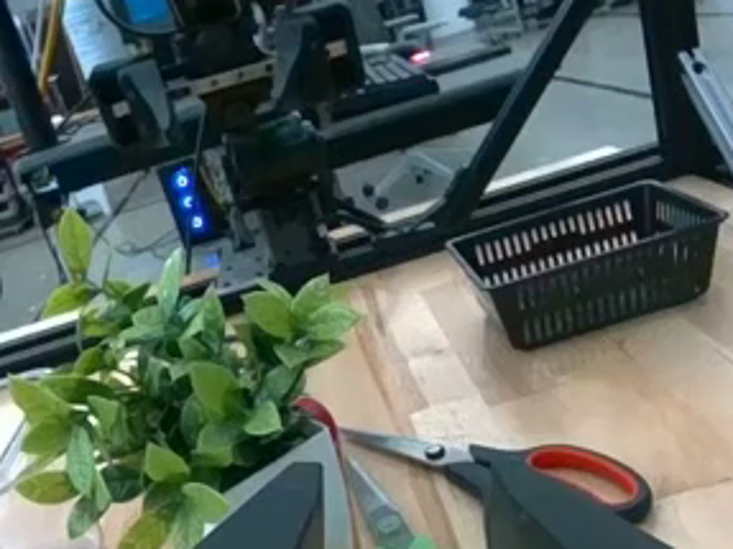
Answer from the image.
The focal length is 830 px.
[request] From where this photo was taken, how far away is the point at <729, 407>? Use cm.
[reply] 40.4 cm.
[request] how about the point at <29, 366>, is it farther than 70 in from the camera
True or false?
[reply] False.
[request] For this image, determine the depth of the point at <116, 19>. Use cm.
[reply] 101.7 cm.
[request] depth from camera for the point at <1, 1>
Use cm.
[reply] 120.9 cm.
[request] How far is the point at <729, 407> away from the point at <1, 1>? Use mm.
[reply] 1165 mm.
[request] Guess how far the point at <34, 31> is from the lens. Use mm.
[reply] 1331 mm.
